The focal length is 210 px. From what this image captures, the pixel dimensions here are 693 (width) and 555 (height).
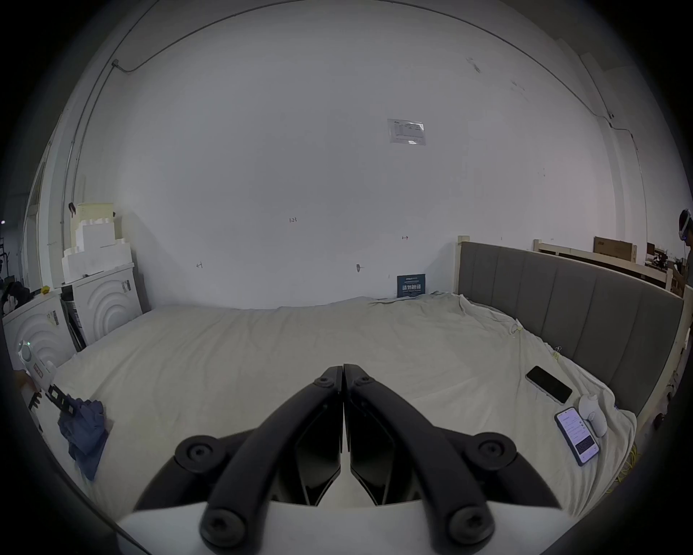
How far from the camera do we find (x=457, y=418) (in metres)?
0.33

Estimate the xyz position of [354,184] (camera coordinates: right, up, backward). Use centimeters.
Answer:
(4.2, 49.7, -102.4)

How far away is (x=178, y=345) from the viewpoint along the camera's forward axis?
1.994ft

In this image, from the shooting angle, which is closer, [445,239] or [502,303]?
[502,303]

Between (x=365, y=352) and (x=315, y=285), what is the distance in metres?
0.60

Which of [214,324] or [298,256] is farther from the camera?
[298,256]

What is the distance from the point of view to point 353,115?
924 millimetres

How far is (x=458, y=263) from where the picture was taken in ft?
3.49

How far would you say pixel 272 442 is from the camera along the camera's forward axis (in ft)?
0.15

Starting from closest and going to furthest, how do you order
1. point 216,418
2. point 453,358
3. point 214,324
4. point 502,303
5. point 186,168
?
1. point 216,418
2. point 453,358
3. point 502,303
4. point 214,324
5. point 186,168

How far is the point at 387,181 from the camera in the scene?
40.50 inches

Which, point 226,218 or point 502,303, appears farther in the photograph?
point 226,218

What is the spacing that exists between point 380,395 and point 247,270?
3.848ft

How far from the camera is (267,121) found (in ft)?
2.94

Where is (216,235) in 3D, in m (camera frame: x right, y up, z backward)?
(-0.763, 0.252, -1.030)

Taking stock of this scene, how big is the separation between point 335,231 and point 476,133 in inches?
46.13

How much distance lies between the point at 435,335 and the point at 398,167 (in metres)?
0.89

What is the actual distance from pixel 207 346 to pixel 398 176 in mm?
1218

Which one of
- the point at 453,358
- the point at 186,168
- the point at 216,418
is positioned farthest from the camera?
the point at 186,168

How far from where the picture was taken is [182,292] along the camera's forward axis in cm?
109.0

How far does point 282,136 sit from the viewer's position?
931 mm

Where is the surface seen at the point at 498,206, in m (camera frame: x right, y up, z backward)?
(1.015, 0.477, -1.080)

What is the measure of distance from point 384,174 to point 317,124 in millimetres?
474
